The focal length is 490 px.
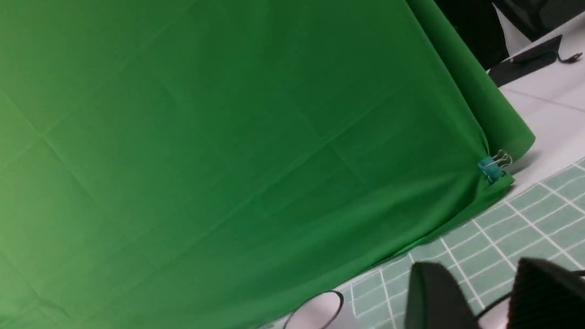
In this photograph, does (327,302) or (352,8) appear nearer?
(327,302)

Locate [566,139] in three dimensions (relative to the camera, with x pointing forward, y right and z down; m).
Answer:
(0.706, 0.398, -0.036)

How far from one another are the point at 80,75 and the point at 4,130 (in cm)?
14.0

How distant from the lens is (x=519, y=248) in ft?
1.78

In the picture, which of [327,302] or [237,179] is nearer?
[327,302]

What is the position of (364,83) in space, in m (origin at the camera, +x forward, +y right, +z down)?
(0.630, 0.093, -0.105)

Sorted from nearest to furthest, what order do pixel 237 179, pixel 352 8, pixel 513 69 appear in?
pixel 352 8 < pixel 237 179 < pixel 513 69

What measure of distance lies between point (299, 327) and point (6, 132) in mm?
486

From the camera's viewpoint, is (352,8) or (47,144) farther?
(47,144)

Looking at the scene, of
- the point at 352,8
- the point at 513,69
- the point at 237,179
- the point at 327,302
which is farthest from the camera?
the point at 513,69

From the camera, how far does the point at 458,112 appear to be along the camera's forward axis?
64.0cm

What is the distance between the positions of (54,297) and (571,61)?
3.440 ft

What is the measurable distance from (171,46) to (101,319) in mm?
438

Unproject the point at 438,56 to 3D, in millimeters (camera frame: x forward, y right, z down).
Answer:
(617, 184, -137)

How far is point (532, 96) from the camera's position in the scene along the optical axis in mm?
954

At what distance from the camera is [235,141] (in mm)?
664

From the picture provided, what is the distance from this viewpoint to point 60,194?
2.316 feet

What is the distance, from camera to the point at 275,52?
24.70 inches

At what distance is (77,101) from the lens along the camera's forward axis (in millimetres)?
664

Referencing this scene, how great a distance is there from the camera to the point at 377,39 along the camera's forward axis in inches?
24.16

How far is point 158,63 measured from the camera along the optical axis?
0.64 metres

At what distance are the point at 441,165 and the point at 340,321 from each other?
278mm

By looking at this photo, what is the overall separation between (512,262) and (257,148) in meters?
0.34
